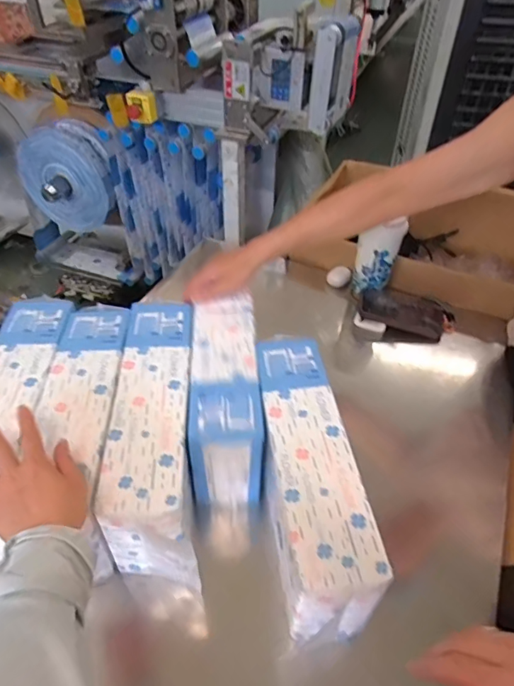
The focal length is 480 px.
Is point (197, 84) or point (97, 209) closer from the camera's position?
point (197, 84)

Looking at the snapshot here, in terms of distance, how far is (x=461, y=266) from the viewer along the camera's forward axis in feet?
4.131

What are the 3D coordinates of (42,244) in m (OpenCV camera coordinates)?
(-0.887, -0.405, 1.973)

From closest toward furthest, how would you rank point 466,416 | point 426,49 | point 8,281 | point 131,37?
point 466,416 → point 131,37 → point 426,49 → point 8,281

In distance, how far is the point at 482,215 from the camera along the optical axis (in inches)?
47.81

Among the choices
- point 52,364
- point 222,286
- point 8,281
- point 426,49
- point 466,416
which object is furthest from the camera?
point 8,281

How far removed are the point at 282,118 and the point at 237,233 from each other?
0.340 metres

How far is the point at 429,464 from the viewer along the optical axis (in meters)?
1.003

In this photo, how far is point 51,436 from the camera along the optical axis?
0.545 m

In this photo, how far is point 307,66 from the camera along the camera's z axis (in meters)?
1.133

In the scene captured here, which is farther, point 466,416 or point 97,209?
point 97,209

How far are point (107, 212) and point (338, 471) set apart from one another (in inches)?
56.89

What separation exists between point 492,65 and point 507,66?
0.040 meters

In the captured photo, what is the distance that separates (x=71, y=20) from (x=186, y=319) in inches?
39.06

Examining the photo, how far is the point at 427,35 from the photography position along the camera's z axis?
1.350 meters

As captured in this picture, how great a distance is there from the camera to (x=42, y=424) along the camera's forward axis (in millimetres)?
554

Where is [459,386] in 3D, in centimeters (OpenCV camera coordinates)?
(38.9, 8.4, 92.0)

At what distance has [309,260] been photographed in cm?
102.1

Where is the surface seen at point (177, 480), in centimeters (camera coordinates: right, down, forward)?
(-8.5, 14.7, 51.2)

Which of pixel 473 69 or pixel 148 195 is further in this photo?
pixel 148 195

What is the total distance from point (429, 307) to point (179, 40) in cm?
89.1

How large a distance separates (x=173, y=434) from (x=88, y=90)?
3.822 ft

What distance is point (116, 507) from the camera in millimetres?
486
